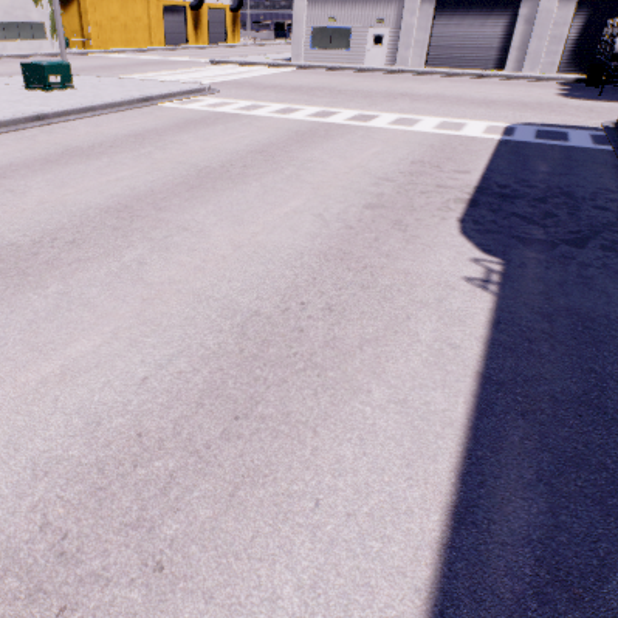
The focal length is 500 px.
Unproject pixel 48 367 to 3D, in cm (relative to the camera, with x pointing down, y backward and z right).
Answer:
(52, -409, -229)

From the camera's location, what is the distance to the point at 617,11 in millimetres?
30994

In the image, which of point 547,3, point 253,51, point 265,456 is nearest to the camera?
point 265,456

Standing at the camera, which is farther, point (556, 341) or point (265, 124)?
point (265, 124)

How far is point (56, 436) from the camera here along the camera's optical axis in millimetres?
3434

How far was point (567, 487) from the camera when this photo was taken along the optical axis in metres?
3.56

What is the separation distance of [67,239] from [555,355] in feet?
19.8

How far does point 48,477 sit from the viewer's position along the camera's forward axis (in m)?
3.11

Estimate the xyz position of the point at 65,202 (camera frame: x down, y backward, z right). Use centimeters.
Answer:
(-181, -790, -413)

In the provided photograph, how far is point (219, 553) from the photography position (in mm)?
2815

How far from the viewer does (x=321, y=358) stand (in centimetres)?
459

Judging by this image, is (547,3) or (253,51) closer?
(547,3)

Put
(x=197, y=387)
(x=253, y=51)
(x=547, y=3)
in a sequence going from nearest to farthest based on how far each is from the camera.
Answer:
(x=197, y=387) < (x=547, y=3) < (x=253, y=51)

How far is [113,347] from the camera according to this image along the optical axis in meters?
4.44

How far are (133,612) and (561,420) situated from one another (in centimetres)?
337

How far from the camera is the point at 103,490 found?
10.1 feet

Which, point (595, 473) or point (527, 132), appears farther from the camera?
point (527, 132)

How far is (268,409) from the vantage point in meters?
3.92

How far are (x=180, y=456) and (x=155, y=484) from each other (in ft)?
0.92

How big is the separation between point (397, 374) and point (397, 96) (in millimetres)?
20779

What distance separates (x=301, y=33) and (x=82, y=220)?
35362mm

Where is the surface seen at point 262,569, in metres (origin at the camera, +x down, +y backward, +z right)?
(1.45, -2.77, -0.27)

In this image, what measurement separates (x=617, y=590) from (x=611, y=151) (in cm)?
1342
